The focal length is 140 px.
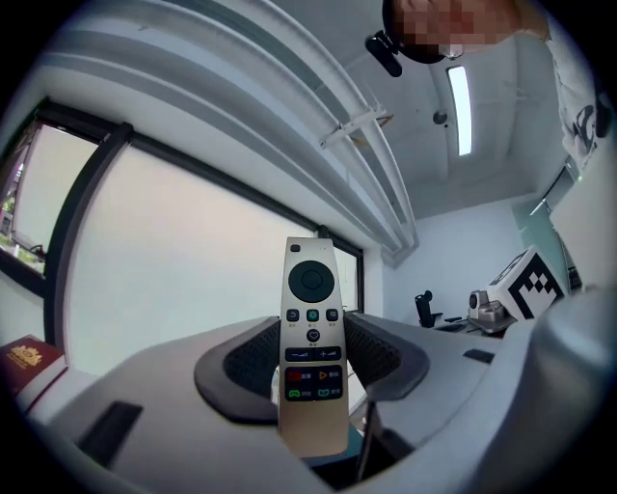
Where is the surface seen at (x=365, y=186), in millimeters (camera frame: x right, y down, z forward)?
(470, -496, 1127)

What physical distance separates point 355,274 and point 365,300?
0.38 metres

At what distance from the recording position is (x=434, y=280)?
77.74 inches

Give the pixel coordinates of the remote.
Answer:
[312,290]

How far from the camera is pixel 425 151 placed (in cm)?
181.1

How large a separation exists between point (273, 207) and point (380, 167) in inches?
90.84

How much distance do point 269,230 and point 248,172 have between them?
1.421ft

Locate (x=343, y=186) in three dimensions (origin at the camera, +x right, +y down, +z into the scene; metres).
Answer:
(0.301, -0.524, 1.219)

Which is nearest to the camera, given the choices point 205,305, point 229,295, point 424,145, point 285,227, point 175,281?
point 175,281

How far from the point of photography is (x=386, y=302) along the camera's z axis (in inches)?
70.57

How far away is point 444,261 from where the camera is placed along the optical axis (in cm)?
191.8

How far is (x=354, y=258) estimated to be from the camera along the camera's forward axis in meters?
1.94

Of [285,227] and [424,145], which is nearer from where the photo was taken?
[285,227]

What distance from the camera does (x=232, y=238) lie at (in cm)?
84.2

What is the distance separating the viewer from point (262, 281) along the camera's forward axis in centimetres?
94.5

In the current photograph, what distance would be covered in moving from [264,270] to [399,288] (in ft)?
8.11

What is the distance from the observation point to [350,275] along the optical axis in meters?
1.79

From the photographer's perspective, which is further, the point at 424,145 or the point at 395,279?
the point at 395,279
